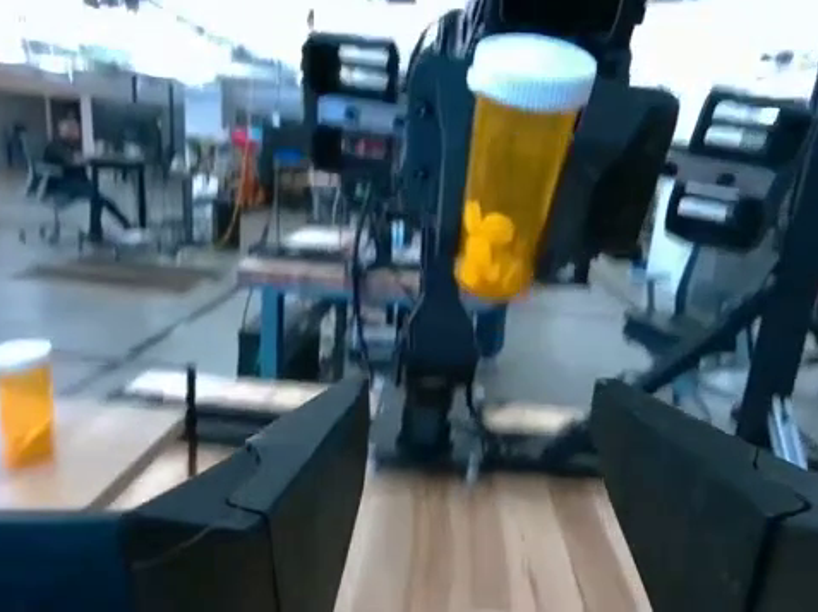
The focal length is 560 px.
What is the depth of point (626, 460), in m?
0.09
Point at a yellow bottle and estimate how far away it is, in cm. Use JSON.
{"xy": [19, 357], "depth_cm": 28.7}
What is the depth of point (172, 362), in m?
2.82
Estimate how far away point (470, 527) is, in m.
0.51
